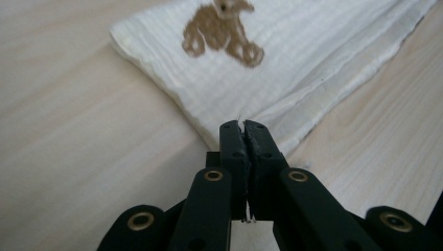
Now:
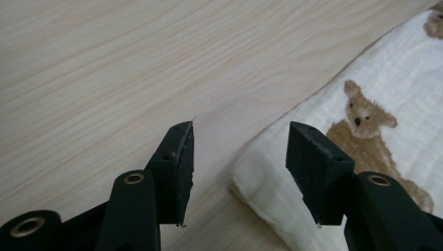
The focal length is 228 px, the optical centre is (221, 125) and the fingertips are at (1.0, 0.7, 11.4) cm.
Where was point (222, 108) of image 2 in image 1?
out of view
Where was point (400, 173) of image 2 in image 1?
[247, 38]
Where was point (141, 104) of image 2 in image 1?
out of view
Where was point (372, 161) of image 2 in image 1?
[228, 31]
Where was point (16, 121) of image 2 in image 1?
out of view
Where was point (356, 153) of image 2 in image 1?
[217, 26]
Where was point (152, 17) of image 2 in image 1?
out of view
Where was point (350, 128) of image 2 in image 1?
[216, 11]
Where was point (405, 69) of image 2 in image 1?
out of view
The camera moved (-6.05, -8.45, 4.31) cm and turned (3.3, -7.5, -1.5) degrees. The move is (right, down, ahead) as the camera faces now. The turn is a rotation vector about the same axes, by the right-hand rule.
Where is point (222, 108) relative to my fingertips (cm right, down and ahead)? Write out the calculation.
Match in image 1: out of view, so can't triangulate
Estimated depth ≈ 15.3 cm
Right of the camera = (x - centre x) × depth / focal length = (222 - 221) × 15.3 / 228 = 0.1 cm
Down from the camera = (y - centre y) × depth / focal length = (108 - 125) × 15.3 / 228 = -1.1 cm
From the fingertips = (right, down, depth) - fingertips = (0.1, -1.1, 15.3) - (1.0, 0.7, 11.4) = (-0.9, -1.8, 3.9) cm
Would the fingertips close on that exact spot? no
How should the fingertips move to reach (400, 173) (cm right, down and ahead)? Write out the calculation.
Match in image 1: (247, 38)
Lens distortion: small
Corrected for the turn = (247, 38) rotated by (-3.3, 7.5, 1.5) degrees = (279, 52)
Shift in x = 279 - 400 = -121 px
Pixels from centre = 279 - 221 = 58 px
Depth = (focal length × move right - pixels from centre × move ahead) / shift = (228 × (-6.05) - 58 × 4.31) / (-121) = (-1379.4 - 249.98) / (-121) = -1629.38 / (-121) = 13.5 cm
Right of the camera ≈ 10.8 cm
Down from the camera ≈ 2.8 cm
From the fingertips = (right, down, depth) - fingertips = (10.8, 2.8, 13.5) - (1.0, 0.7, 11.4) = (9.8, 2.1, 2.1) cm
Would the fingertips close on that exact spot? no
